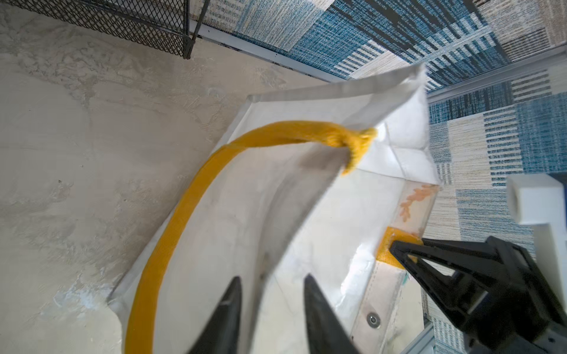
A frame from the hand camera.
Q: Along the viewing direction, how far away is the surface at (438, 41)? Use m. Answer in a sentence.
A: The camera sees the surface at (438, 41) at a depth of 0.434 m.
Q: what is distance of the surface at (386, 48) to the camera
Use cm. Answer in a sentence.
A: The camera is separated from the surface at (386, 48) by 44.7 cm.
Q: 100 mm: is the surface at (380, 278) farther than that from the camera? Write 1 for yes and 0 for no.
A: 1
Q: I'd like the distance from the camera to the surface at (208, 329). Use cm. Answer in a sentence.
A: The z-distance from the camera to the surface at (208, 329) is 6.7 cm.
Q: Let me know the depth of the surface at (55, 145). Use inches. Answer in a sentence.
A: Looking through the camera, the surface at (55, 145) is about 9.1 in away.
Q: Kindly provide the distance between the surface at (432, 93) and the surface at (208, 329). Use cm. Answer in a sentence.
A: Going straight from the surface at (432, 93) to the surface at (208, 329) covers 89.5 cm.
